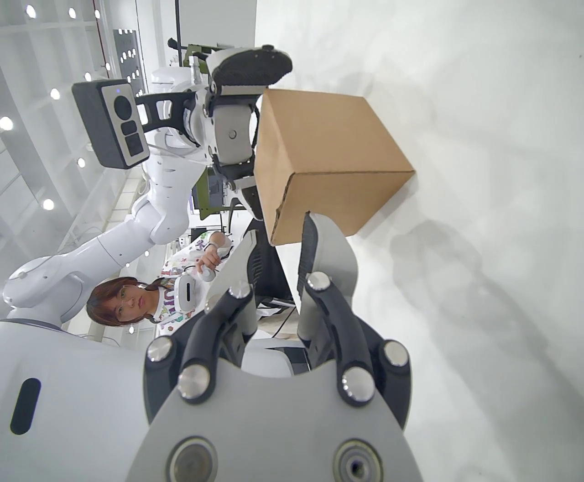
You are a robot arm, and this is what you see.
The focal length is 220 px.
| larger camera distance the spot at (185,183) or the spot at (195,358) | The spot at (185,183). |
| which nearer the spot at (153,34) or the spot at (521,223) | The spot at (521,223). |
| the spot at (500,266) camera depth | 0.09 m. |
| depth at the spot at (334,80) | 0.20 m. |
